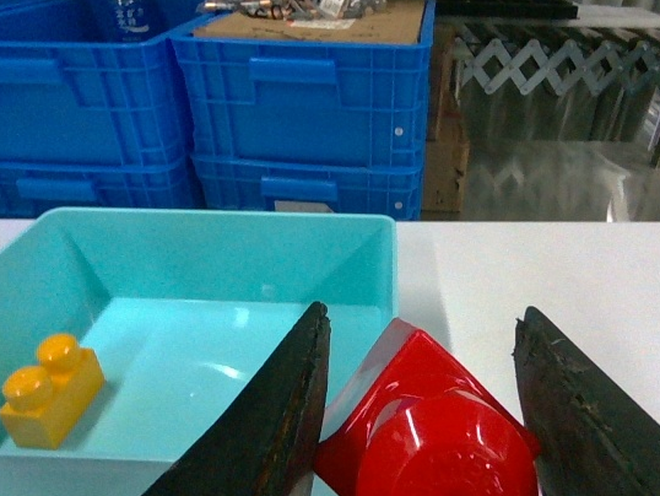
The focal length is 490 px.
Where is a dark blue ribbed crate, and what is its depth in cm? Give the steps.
Location: (234, 184)
Edges: (201, 182), (420, 194)
Apparent size = √((420 - 201)² + (194 - 182)²) = 219 px
Real size ≈ 30.7 cm
Depth = focal length × real size / apparent size = 490 × 30.7 / 219 = 68.7 cm
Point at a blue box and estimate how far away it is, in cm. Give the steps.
Location: (341, 104)
Edges: (192, 109), (427, 83)
Apparent size = √((427 - 192)² + (109 - 83)²) = 236 px
Real size ≈ 30.3 cm
Depth = focal length × real size / apparent size = 490 × 30.3 / 236 = 62.9 cm
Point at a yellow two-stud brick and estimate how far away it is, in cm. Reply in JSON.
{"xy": [49, 394], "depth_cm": 33.5}
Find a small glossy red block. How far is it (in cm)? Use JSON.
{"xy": [420, 430], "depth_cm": 7.3}
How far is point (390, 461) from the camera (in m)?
0.07
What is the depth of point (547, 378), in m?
0.08
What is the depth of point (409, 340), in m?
0.09
